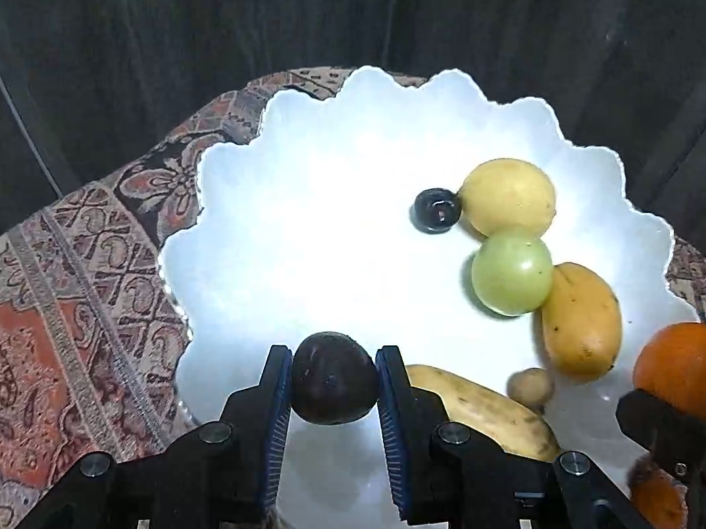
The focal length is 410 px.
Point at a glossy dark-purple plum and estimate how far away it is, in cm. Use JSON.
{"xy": [333, 386], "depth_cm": 10.6}
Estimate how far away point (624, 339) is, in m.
0.192
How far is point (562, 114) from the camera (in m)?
0.361
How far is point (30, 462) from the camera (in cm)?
15.8
